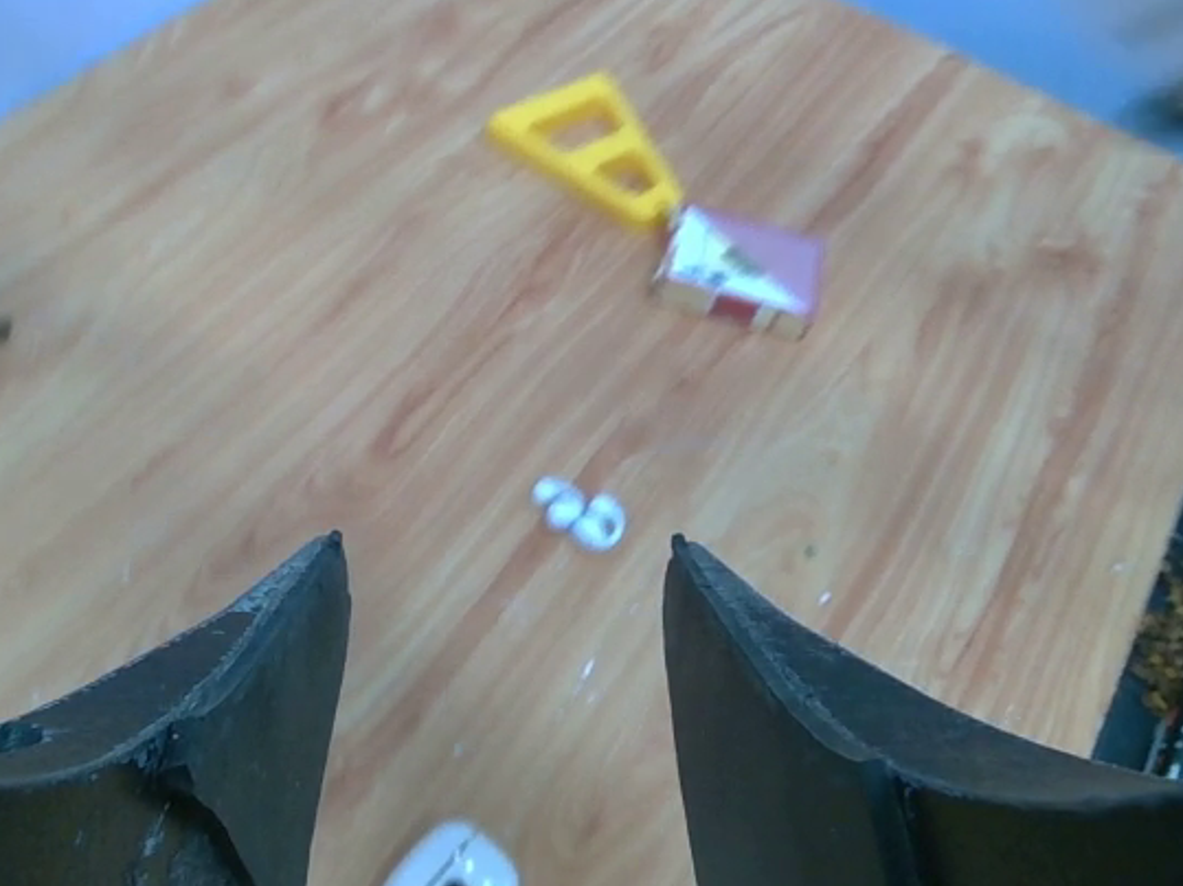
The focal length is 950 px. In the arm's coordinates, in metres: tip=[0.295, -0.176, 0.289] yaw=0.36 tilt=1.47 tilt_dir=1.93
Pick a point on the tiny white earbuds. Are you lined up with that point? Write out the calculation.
Tiny white earbuds: pixel (591, 523)
Where the gripper would land, going straight down: (470, 855)
Offset right in the picture ≈ 0.056 m
Offset up in the picture ≈ 0.156 m
Picture right, in the arm's axes = (cos(yaw), sin(yaw)) = (cos(0.36), sin(0.36)) = (0.936, 0.352)
Picture up, in the arm's axes = (-sin(yaw), cos(yaw)) = (-0.352, 0.936)
Move = offset right * picture right + offset up * picture up = 0.056 * (0.936, 0.352) + 0.156 * (-0.352, 0.936) = (-0.002, 0.166) m
Target = tip + move = (0.295, -0.176) + (-0.002, 0.166) = (0.293, -0.010) m
Length of the move = sqrt((-0.002)^2 + 0.166^2) = 0.166 m
Lined up (within 0.02 m)? 0.166 >= 0.02, so no
